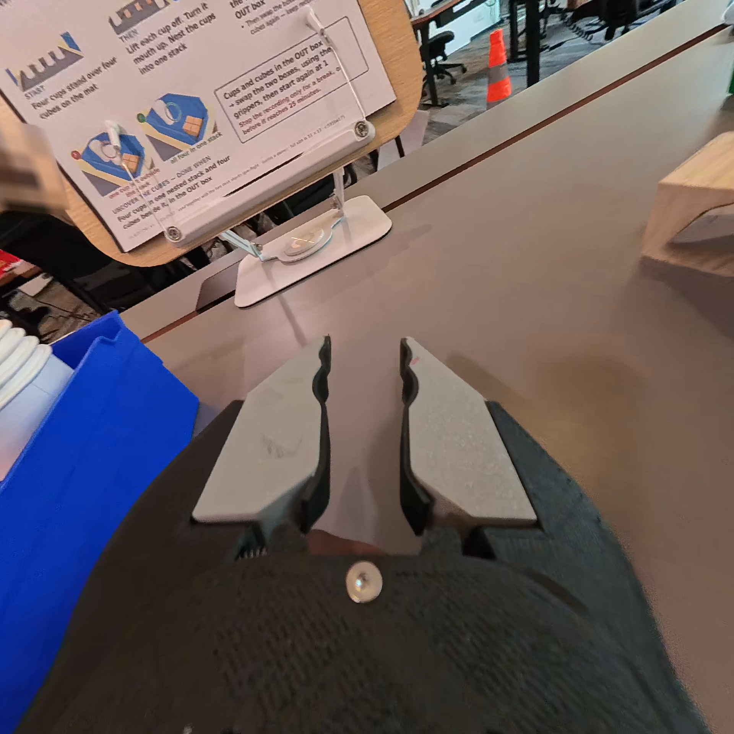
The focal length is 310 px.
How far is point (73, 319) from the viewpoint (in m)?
3.44

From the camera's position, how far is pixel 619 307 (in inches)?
7.59

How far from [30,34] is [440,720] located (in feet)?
1.43

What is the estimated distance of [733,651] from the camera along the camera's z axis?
99mm

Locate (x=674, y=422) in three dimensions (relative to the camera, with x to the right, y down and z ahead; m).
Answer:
(0.144, 0.026, 0.144)

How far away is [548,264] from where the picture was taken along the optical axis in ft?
0.79

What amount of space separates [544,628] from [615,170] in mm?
383

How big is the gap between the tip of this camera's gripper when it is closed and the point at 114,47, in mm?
317

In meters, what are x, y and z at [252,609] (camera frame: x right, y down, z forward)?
(-0.017, 0.037, 0.047)

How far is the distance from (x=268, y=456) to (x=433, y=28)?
6.32 m

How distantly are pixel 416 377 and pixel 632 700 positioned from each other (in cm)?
7.7

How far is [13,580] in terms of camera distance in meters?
0.12

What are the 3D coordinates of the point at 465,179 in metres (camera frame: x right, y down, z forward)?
(0.124, -0.237, 0.388)

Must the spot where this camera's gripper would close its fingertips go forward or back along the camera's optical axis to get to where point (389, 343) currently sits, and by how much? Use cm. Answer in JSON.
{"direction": "forward", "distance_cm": 9.8}

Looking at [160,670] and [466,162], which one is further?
[466,162]

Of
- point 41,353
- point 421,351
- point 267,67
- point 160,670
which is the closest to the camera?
point 160,670

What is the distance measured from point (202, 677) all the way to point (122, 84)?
381mm

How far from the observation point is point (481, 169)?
38.8 cm

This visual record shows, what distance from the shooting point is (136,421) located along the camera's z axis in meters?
0.21

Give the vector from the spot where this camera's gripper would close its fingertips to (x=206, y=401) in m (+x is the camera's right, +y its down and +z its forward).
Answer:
(-0.154, 0.048, 0.143)

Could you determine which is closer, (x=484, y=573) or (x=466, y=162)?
(x=484, y=573)

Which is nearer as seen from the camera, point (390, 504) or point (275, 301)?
point (390, 504)

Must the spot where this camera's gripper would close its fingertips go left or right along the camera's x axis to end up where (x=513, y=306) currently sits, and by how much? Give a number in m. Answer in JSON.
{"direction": "right", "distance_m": 0.108}

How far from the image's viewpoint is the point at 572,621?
0.05 m

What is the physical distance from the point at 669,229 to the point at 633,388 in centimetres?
11.0

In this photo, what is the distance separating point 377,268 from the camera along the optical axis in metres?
0.33

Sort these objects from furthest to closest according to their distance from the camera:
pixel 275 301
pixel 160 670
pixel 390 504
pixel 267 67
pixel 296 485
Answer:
pixel 275 301 → pixel 267 67 → pixel 390 504 → pixel 296 485 → pixel 160 670
